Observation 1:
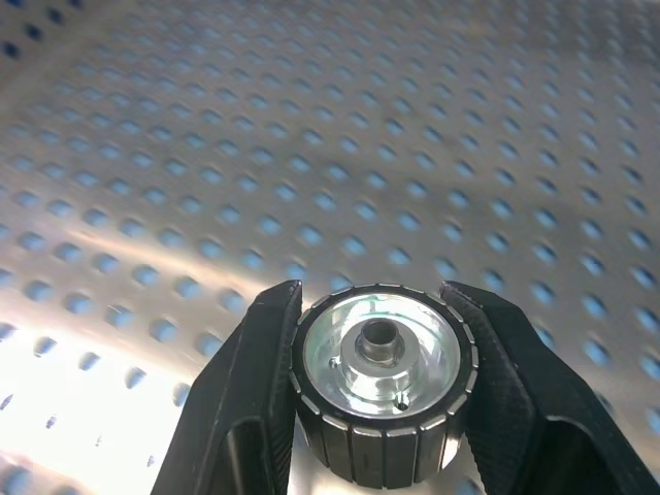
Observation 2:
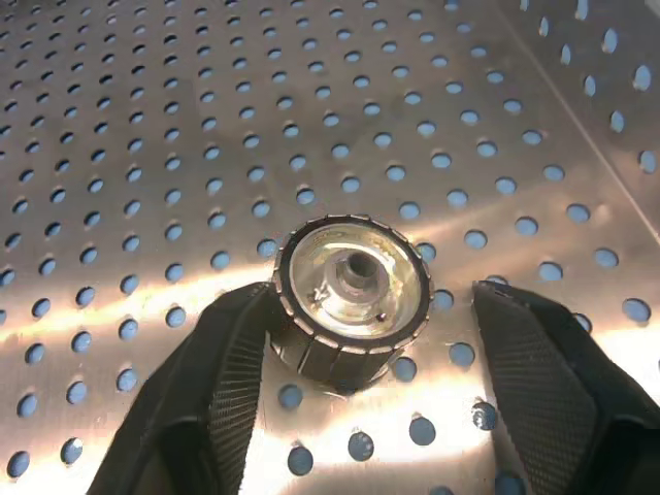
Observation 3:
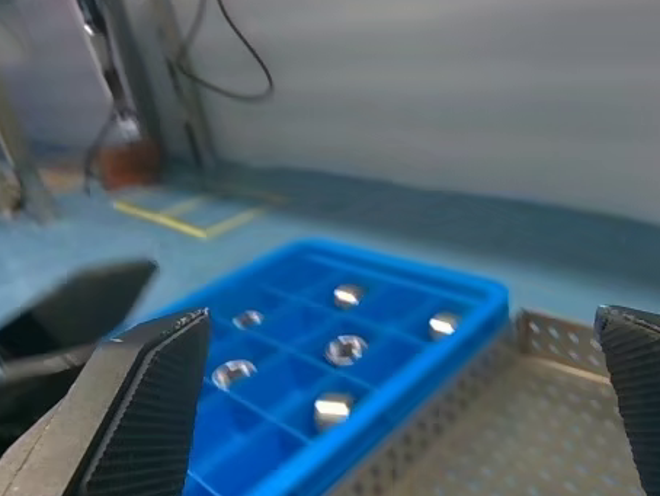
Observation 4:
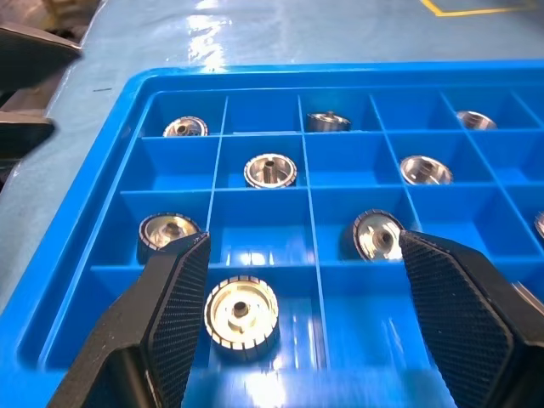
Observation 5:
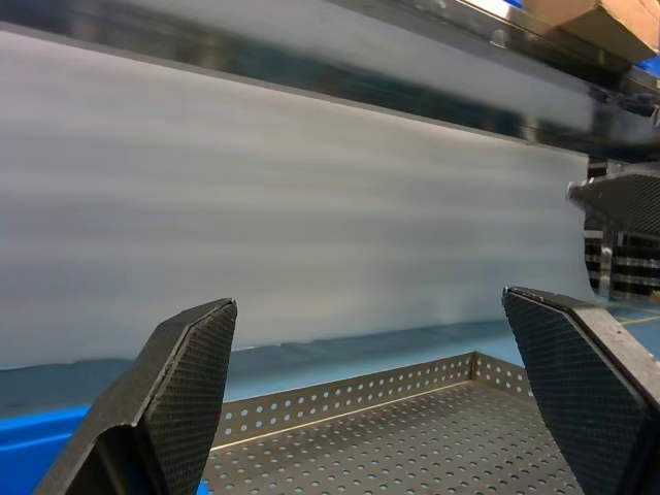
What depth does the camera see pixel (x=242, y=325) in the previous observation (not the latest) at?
14.4 centimetres
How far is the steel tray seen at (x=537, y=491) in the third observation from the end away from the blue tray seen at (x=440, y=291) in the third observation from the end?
16.1 centimetres
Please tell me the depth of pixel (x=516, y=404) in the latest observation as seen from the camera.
48.0 centimetres
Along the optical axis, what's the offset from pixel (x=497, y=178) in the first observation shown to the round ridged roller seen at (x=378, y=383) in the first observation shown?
-9.3 centimetres
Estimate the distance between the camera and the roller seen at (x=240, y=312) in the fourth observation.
14.9 centimetres
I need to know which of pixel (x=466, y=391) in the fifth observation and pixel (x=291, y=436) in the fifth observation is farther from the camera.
pixel (x=466, y=391) in the fifth observation
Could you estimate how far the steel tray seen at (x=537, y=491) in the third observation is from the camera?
33.0 centimetres
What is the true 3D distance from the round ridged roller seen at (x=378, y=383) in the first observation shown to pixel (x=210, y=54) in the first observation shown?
20.3 centimetres
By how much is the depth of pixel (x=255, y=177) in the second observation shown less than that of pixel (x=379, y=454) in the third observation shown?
18.7 centimetres
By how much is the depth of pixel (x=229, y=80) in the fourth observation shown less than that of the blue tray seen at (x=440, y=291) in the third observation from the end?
21.4 centimetres
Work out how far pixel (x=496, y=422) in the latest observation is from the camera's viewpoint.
43.0 centimetres
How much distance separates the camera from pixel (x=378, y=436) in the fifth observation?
39.5 centimetres
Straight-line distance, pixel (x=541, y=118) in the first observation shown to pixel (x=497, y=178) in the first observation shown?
4.6 centimetres
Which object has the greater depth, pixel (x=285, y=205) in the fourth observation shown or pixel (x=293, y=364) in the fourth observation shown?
pixel (x=285, y=205) in the fourth observation shown
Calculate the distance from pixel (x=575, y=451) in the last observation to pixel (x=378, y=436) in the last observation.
35.2 centimetres
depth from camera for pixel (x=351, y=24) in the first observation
23.1 centimetres
